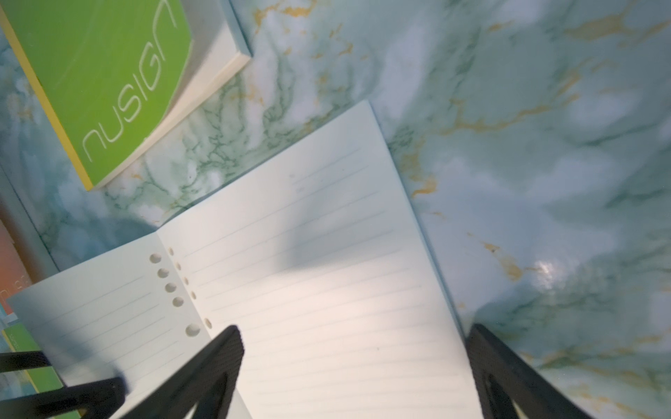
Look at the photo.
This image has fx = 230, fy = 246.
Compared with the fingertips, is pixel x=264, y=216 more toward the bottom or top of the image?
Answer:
top
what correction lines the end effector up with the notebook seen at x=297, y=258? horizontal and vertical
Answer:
2.3 cm left and 1.5 cm up
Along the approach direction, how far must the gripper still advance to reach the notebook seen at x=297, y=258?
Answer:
3.0 cm
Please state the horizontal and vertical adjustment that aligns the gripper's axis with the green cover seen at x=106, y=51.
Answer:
12.4 cm left and 10.0 cm up
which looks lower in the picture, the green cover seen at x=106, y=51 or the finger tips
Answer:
the finger tips
